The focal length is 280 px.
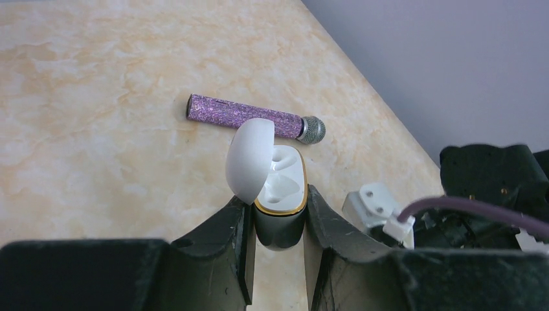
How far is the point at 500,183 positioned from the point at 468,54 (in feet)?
1.893

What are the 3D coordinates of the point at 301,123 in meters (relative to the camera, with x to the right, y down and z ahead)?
(0.037, -0.054, 0.471)

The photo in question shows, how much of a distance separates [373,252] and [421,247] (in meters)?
0.255

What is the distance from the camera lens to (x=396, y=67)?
76.5 centimetres

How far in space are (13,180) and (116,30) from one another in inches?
10.01

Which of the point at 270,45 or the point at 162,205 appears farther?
the point at 270,45

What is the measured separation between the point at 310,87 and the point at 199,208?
373 mm

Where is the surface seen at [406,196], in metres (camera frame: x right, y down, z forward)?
(0.278, 0.090, 0.610)

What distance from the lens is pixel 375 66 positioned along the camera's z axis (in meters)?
0.800

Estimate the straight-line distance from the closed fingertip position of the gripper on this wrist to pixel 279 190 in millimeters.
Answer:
35

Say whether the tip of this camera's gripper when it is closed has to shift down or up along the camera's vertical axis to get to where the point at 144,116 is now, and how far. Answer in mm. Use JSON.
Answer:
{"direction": "up", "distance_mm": 71}

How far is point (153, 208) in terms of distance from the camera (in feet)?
1.076

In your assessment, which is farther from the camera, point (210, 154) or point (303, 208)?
point (210, 154)

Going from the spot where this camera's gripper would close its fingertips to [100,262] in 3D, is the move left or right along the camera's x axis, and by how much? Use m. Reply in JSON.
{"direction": "left", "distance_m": 0.021}

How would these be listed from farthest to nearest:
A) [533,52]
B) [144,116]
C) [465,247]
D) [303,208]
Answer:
[533,52] → [144,116] → [465,247] → [303,208]

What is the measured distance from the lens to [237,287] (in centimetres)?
7.7

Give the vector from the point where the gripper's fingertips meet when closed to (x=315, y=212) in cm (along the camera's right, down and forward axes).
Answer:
(1.4, 0.3, -4.1)

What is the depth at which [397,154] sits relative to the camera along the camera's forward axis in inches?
26.49

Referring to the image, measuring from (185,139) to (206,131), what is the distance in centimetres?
3.6

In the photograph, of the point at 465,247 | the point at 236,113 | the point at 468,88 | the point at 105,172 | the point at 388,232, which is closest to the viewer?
the point at 388,232

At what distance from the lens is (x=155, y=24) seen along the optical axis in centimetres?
46.0

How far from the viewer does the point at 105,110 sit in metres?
0.351

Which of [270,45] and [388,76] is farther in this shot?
[388,76]

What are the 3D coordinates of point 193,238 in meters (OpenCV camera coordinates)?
(-0.024, 0.024, 0.080)

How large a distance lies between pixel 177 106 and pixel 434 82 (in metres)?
0.652

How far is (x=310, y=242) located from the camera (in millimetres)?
100

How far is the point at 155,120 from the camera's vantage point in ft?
1.252
